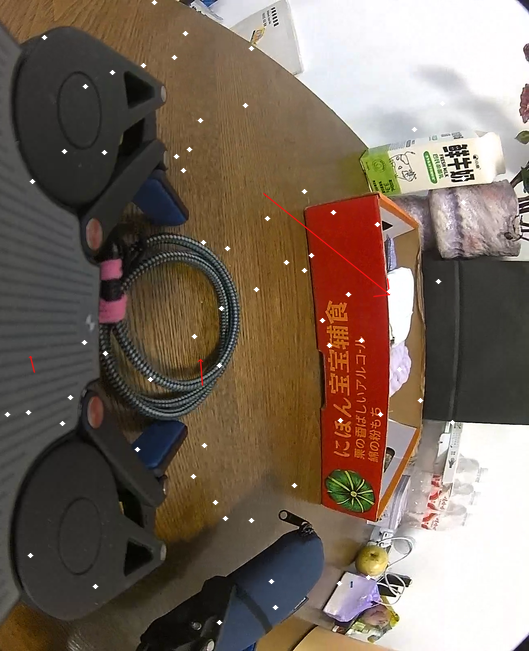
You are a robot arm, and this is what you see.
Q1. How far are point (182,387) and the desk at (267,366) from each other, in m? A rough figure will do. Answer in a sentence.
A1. My estimate is 0.09 m.

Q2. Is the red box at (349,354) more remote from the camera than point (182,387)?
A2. Yes

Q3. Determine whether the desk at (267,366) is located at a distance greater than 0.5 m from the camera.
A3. No

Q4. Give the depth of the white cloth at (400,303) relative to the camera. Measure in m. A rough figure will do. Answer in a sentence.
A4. I'd say 0.26 m.

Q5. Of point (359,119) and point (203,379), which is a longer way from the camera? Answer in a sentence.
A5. Point (359,119) is more distant.

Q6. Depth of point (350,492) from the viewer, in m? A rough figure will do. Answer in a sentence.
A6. Its depth is about 0.28 m.

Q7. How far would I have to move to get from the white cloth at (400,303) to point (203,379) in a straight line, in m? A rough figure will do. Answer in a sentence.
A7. It's about 0.20 m.

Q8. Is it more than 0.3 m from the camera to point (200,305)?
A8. No

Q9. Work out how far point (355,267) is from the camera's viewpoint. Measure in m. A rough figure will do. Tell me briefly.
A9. Approximately 0.24 m.

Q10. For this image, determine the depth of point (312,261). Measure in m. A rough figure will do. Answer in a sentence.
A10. The depth is 0.26 m.

